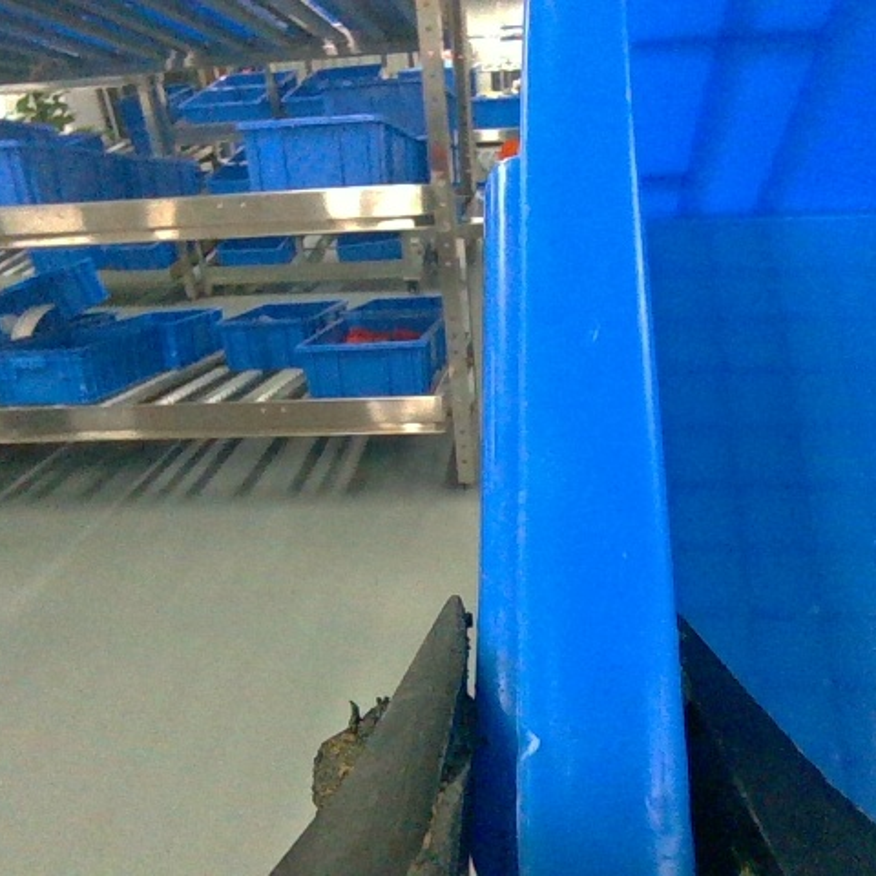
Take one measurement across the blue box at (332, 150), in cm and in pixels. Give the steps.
Actual size ≈ 13.6 cm
Endpoints: (331, 119), (335, 184)
Size in pixels = √((335 − 331)² + (184 − 119)²) = 65 px
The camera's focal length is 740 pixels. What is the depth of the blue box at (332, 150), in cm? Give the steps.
Distance = focal length × actual size ÷ size in pixels = 740 × 13.6 ÷ 65 = 154.8 cm
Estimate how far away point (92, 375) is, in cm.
202.8
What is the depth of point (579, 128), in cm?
9.9
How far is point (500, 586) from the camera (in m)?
0.078
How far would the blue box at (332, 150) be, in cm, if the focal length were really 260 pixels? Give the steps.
Distance = focal length × actual size ÷ size in pixels = 260 × 13.6 ÷ 65 = 54.4 cm
